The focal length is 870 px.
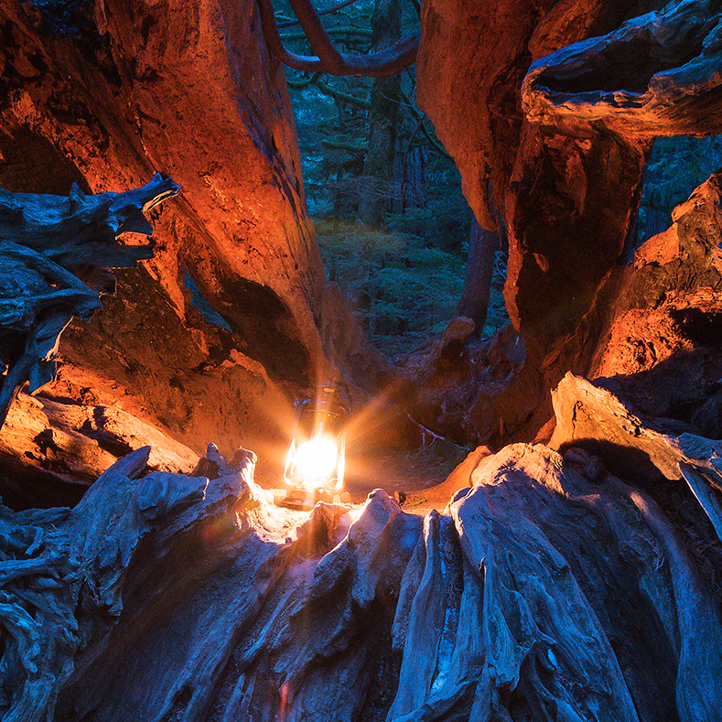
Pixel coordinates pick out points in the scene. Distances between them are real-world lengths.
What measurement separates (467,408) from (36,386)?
194 inches

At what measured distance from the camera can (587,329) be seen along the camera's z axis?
242 inches

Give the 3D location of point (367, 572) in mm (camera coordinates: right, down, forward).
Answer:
(28, 1007, 4038)

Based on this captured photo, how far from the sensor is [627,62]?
4801 millimetres

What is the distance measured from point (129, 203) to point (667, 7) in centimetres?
271

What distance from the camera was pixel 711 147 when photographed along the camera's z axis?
495 inches

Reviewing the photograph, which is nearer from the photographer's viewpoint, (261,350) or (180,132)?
(180,132)

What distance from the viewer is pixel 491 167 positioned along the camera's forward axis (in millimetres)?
7216

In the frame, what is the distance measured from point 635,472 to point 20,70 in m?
4.71

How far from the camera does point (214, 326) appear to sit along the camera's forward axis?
25.0ft

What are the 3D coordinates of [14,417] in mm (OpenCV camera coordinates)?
(-1828, 298, 4438)

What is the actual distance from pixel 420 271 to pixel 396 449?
3142 millimetres

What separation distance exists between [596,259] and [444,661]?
366 centimetres

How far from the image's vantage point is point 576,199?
6066 millimetres

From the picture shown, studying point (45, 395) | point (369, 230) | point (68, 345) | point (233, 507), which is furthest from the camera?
point (369, 230)

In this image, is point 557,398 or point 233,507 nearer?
point 233,507

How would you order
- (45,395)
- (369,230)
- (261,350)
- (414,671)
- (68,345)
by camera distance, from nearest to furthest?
1. (414,671)
2. (45,395)
3. (68,345)
4. (261,350)
5. (369,230)

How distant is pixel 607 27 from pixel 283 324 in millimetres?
3186

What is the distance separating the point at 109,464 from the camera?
4.77 meters

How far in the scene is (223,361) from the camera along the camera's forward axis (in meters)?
7.68

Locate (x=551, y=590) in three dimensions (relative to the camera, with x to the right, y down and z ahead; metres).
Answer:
(0.83, 1.02, 3.79)

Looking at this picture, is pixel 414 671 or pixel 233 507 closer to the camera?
pixel 414 671

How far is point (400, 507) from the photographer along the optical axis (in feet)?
16.4
